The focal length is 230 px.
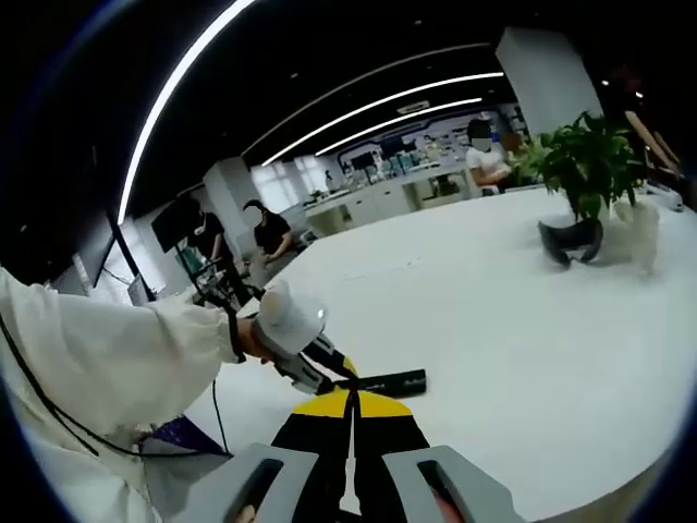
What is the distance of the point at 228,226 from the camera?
3567 millimetres

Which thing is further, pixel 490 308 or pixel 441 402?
pixel 490 308

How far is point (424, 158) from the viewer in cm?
355.7

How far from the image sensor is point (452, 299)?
432 millimetres

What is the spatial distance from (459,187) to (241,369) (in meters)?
3.492

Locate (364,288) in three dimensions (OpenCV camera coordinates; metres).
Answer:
(0.038, 0.020, 0.623)

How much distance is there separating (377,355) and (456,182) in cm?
337.7

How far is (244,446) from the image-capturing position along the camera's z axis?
289 millimetres

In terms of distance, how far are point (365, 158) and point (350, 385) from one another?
4.633 metres

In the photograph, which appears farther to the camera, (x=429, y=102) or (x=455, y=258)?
(x=429, y=102)

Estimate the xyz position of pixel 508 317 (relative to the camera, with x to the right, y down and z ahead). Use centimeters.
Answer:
(27.0, 6.3, 32.4)

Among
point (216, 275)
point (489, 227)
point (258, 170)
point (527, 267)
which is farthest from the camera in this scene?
point (258, 170)

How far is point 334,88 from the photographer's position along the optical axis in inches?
100.66

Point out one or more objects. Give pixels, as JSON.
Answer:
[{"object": "potted plant", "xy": [583, 163]}, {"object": "pale sleeve", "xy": [109, 361]}, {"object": "white pot", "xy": [635, 231]}]

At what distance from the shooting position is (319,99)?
8.876 feet

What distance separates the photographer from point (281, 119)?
2981 millimetres

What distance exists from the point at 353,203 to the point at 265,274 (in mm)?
1392

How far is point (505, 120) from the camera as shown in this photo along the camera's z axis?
272.0 cm
